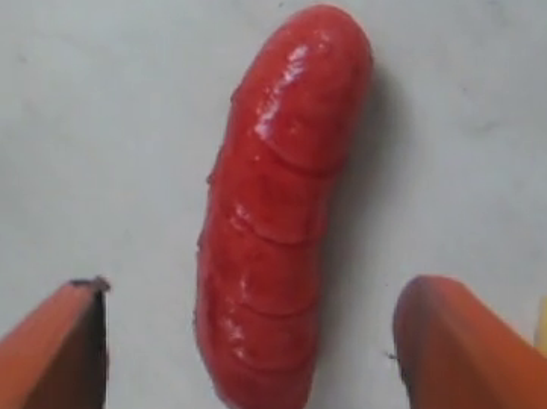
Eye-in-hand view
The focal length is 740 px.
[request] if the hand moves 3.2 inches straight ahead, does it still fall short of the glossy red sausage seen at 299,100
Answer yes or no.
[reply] No
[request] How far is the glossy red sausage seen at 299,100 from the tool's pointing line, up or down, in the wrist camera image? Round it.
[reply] Up 1 inch
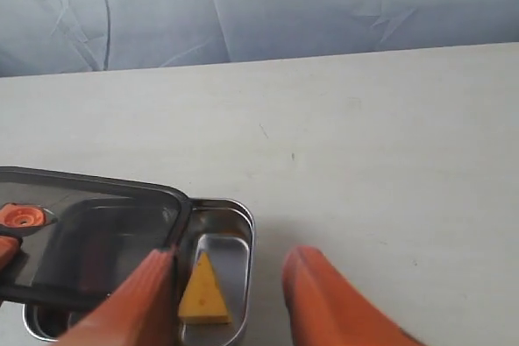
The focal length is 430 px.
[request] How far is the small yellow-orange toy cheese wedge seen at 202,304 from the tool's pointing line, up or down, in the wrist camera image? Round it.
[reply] Down 8 inches
